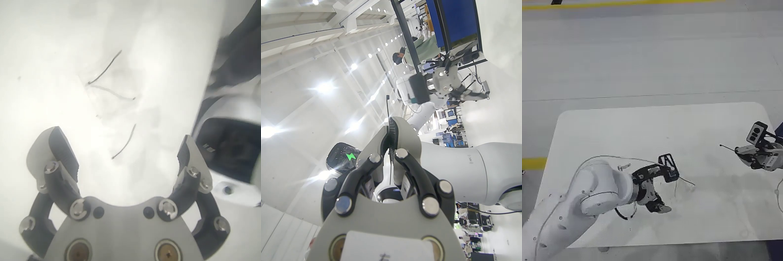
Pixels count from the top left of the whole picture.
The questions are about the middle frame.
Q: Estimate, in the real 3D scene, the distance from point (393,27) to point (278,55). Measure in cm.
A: about 618.9 cm
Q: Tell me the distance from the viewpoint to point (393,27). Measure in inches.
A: about 243.2 in
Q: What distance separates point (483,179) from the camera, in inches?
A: about 16.1 in
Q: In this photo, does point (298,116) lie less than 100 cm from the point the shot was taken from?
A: no
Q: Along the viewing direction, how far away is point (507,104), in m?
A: about 1.653 m
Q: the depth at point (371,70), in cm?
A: about 491.4 cm
